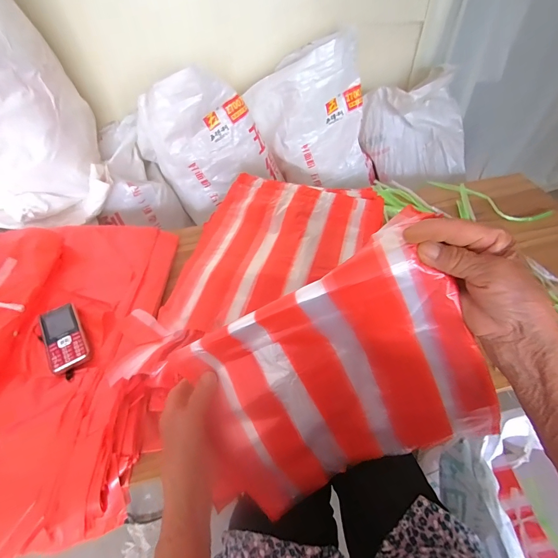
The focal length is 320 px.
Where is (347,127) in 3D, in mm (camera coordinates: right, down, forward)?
(190, -418, 878)

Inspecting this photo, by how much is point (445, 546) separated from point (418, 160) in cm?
91.0

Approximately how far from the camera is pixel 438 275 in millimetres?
265

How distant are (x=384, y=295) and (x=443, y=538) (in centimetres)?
31.9

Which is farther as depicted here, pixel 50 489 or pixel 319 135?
pixel 319 135

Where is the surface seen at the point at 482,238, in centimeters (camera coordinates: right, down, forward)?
(15.8, -3.1, 24.9)

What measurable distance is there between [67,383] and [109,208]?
484mm

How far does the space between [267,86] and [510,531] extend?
99.0 cm

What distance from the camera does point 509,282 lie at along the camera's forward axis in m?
0.23

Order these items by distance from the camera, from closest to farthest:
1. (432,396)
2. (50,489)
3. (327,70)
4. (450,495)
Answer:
(432,396) < (50,489) < (450,495) < (327,70)

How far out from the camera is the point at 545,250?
687 millimetres

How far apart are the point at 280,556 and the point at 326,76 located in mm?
929

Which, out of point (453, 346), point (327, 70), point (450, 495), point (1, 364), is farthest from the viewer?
point (327, 70)

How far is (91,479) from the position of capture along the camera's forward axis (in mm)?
383

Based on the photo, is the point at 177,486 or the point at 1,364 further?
the point at 1,364

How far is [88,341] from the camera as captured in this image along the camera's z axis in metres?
0.50

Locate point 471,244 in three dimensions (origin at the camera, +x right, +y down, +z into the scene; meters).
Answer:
(0.154, -0.027, 0.255)

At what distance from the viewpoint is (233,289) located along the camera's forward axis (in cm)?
52.0

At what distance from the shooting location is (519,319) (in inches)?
9.48

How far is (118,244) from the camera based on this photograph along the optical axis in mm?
648

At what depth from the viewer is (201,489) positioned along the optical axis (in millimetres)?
315

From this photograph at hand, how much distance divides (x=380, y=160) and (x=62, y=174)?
858mm

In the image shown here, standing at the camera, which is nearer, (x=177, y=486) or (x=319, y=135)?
(x=177, y=486)
